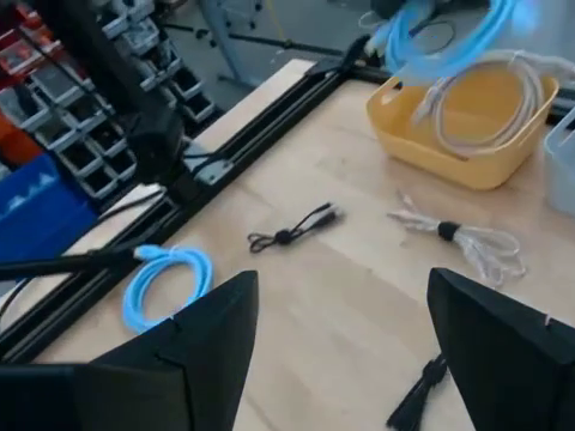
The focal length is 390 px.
Measured from the camera, the farther of the point at <41, 231> and the point at <418, 161> is the point at <41, 231>.
The direct distance between the point at <418, 161> and the point at <358, 369> works out to 0.3 meters.
The depth of the point at <195, 80> is 2.2 meters.
The distance from the camera to the point at <146, 58> is 2.1 meters.
